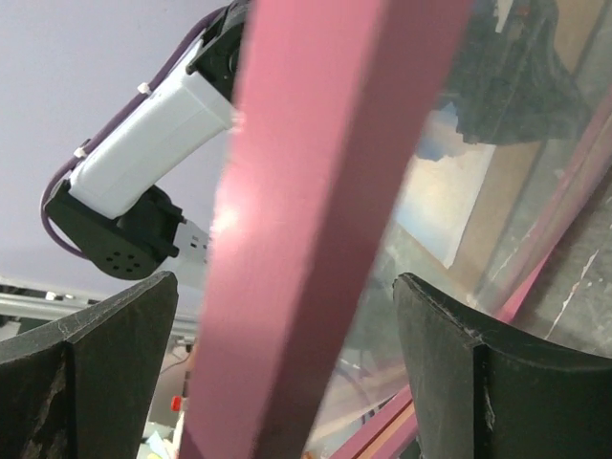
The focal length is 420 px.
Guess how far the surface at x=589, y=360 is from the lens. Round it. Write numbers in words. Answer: seven centimetres
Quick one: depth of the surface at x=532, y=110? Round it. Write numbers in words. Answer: thirty-one centimetres
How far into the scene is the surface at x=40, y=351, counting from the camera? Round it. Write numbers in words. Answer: eight centimetres
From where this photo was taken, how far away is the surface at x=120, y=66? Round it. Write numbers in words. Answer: sixty-nine centimetres
